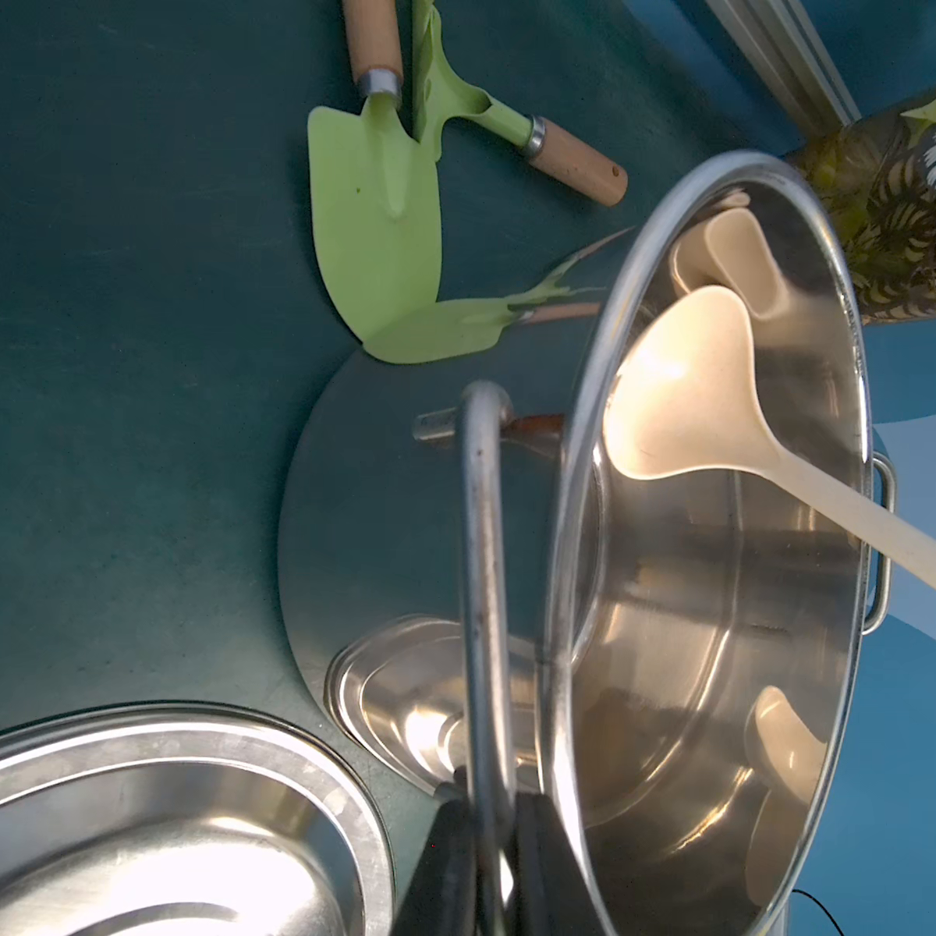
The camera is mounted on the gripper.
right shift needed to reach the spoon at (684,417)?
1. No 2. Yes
2. Yes
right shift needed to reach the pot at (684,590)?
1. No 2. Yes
2. Yes
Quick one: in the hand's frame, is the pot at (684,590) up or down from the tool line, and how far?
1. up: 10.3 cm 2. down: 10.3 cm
2. down: 10.3 cm
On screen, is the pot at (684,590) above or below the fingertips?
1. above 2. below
1. above
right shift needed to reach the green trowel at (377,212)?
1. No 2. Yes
1. No
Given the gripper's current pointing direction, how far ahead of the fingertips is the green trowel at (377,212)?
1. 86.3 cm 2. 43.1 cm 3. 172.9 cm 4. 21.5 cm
4. 21.5 cm
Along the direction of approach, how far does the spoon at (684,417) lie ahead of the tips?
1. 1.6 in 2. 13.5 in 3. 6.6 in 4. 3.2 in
3. 6.6 in
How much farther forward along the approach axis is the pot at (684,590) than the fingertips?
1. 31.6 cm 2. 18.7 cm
2. 18.7 cm
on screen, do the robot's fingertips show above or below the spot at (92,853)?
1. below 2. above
2. above
